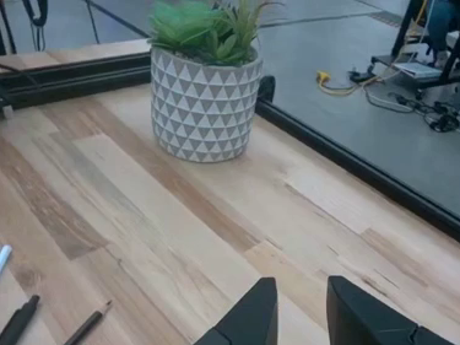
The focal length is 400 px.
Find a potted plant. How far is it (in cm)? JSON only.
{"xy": [206, 62], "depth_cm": 44.3}
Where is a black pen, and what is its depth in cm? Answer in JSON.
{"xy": [10, 335], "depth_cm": 29.4}
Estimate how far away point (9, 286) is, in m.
0.332
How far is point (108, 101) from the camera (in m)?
0.596
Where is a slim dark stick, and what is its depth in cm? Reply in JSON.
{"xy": [95, 318], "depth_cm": 31.9}
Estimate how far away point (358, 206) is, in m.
0.499
